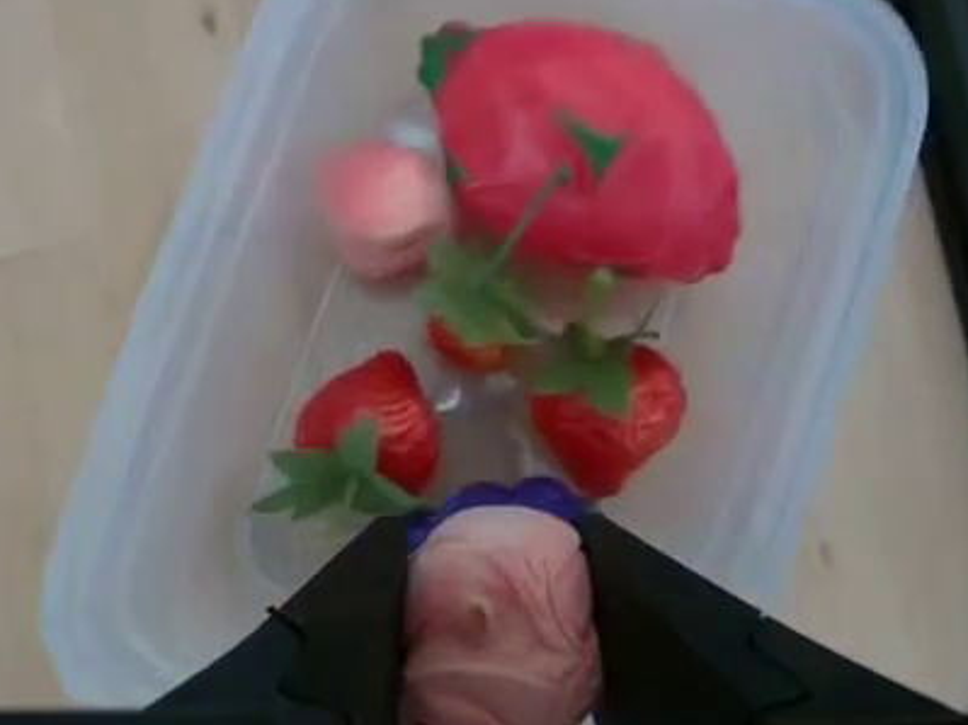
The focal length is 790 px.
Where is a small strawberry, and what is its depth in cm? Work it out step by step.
Pixel: (362, 459)
Edges: (343, 373), (348, 504)
Size in pixels = sqrt((348 - 343)^2 + (504 - 373)^2) = 131 px
Real size: about 2.8 cm
Distance from the camera = focal length * real size / size in pixels = 790 * 2.8 / 131 = 16.9 cm
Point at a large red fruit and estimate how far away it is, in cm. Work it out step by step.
Pixel: (561, 95)
Edges: (443, 133), (730, 162)
Size in pixels = sqrt((730 - 443)^2 + (162 - 133)^2) = 288 px
Real size: about 5.6 cm
Distance from the camera = focal length * real size / size in pixels = 790 * 5.6 / 288 = 15.4 cm
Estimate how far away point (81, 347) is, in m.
0.193
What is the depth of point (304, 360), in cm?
19.2
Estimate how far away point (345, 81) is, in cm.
19.7
